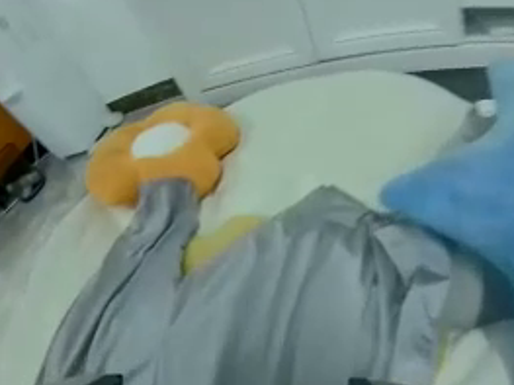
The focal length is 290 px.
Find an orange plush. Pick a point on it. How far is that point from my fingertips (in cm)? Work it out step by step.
Where the fingertips would meet: at (210, 376), depth ≈ 10.7 cm
Orange plush: at (180, 141), depth ≈ 51.7 cm
Ahead = object depth − fingertip depth = 51.7 − 10.7 = 41.0 cm
Right of the fingertips ≈ -8.0 cm
Down from the fingertips ≈ -22.7 cm
Straight-line distance = √(ahead² + right² + down²) = √(41.0² + (-8.0)² + (-22.7)²) = 47.5 cm
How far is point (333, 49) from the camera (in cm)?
52.7
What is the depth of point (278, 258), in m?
0.271
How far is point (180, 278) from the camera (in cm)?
33.7
